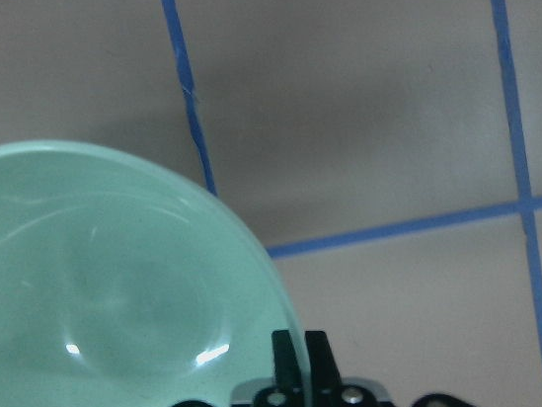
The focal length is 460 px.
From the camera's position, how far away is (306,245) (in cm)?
35.3

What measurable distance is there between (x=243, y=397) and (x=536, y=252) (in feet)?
0.990

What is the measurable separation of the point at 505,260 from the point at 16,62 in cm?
39.8

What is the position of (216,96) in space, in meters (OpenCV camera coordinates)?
(-0.040, -0.080, 0.339)

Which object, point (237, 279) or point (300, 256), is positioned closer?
point (237, 279)

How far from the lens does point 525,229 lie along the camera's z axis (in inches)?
13.48

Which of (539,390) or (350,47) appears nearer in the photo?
(350,47)

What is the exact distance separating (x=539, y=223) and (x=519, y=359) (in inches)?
4.20

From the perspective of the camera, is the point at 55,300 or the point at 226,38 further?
the point at 226,38

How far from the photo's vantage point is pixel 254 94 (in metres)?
0.338

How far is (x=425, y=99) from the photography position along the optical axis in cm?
33.3

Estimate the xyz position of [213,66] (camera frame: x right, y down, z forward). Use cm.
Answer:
(-4.2, -10.1, 33.6)

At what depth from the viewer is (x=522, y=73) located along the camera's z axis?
32.7 centimetres

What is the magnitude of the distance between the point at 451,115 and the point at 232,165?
6.49 inches

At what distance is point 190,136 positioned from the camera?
345mm

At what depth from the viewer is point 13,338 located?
0.611ft

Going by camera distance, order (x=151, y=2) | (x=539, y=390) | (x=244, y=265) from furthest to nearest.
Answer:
(x=539, y=390), (x=151, y=2), (x=244, y=265)

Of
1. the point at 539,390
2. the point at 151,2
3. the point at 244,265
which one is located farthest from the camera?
the point at 539,390

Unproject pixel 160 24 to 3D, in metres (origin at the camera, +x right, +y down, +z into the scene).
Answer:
(-0.081, -0.131, 0.332)

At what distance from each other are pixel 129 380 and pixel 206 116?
7.99 inches

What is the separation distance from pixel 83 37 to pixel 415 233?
288 mm

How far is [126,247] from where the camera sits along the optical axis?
191 mm

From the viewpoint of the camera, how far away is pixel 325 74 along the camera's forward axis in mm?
333
